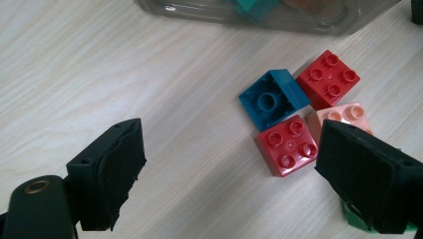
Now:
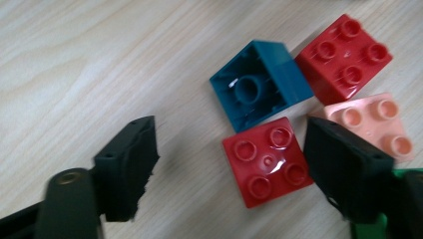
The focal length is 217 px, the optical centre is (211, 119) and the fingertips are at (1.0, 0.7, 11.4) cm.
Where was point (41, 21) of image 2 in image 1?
[114, 54]
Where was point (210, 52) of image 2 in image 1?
[235, 75]
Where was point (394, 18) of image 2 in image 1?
[363, 50]
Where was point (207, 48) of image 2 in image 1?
[233, 72]
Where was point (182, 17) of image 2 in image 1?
[214, 50]
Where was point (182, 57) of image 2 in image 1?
[216, 78]
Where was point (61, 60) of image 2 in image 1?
[129, 81]
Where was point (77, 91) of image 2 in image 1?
[141, 102]
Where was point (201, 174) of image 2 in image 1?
[234, 159]
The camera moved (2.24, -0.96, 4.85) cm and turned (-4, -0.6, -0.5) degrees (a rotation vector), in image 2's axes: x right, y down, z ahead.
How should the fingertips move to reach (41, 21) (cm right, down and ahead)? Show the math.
In image 1: (114, 54)
Lens distortion: small
Without the rotation = (114, 54) rotated by (4, 0.6, 0.5) degrees = (115, 37)
Shift in x = 115 - 41 = 74 px
Pixels from centre = 115 - 211 = -96 px
Depth = (focal length · move right - pixels from centre · move ahead) / shift = (217 · 2.24 - (-96) · 4.85) / 74 = (486.08 - (-465.6)) / 74 = 951.68 / 74 = 12.9 cm
Right of the camera = (x - centre x) · depth / focal length = (41 - 211) · 12.9 / 217 = -10.1 cm
Down from the camera = (y - centre y) · depth / focal length = (21 - 119) · 12.9 / 217 = -5.8 cm
From the fingertips = (right, down, depth) - fingertips = (-10.1, -5.8, 12.9) - (1.0, 0.7, 11.4) = (-11.1, -6.5, 1.5) cm
If I closed now, would that point be between the fingertips? no
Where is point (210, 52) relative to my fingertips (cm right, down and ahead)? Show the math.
In image 1: (235, 75)
Lens distortion: small
Without the rotation = (235, 75) rotated by (4, 0.6, 0.5) degrees = (238, 59)
Shift in x = 238 - 210 = 28 px
Pixels from centre = 238 - 211 = 27 px
Depth = (focal length · move right - pixels from centre · move ahead) / shift = (217 · 2.24 - 27 · 4.85) / 28 = (486.08 - 130.95) / 28 = 355.13 / 28 = 12.7 cm
Right of the camera = (x - centre x) · depth / focal length = (210 - 211) · 12.7 / 217 = -0.1 cm
Down from the camera = (y - centre y) · depth / focal length = (52 - 119) · 12.7 / 217 = -3.9 cm
From the fingertips = (right, down, depth) - fingertips = (-0.1, -3.9, 12.7) - (1.0, 0.7, 11.4) = (-1.1, -4.6, 1.3) cm
If I closed now, would that point be between the fingertips? no
